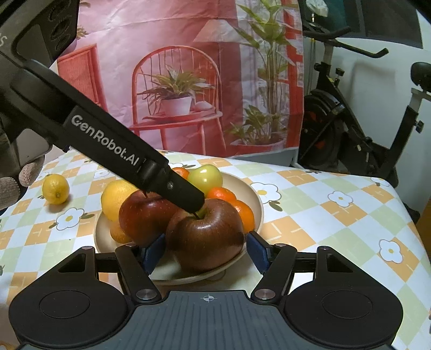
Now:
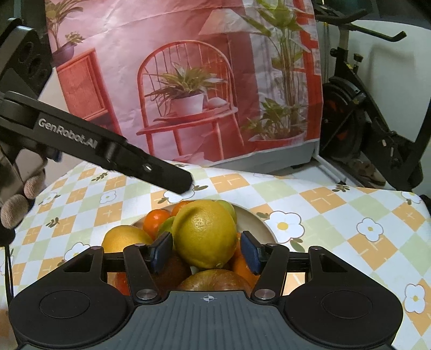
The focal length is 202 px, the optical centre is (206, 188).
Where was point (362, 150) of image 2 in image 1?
[339, 159]
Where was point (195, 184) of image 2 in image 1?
[184, 163]
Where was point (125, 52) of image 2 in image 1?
[124, 51]
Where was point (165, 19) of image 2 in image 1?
[164, 24]
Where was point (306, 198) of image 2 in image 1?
[282, 175]
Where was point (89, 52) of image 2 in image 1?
[90, 47]
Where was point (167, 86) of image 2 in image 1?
[158, 87]
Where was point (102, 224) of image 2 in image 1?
[96, 193]
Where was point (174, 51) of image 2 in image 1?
[169, 54]
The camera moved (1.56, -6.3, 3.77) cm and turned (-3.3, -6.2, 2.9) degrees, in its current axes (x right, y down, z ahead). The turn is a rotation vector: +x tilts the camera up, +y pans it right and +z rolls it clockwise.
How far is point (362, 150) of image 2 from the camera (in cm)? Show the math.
In image 1: (339, 159)
Lens distortion: too large to triangulate
Depth by eye ≈ 84.6 cm
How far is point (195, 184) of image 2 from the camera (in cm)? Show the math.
In image 1: (184, 163)
Lens distortion: small
With the camera's turn undone = (184, 163) rotated by (3.3, 6.2, -2.9) degrees = (204, 152)
Shift in y = 152 - 184 = -32 px
Pixels from centre = 152 - 188 = -36 px
Depth = (focal length · move down - pixels from centre · move ahead) / shift = (202 · (-6.3) - (-36) · 3.77) / (-32) = (-1272.6 - (-135.72)) / (-32) = -1136.88 / (-32) = 35.5 cm
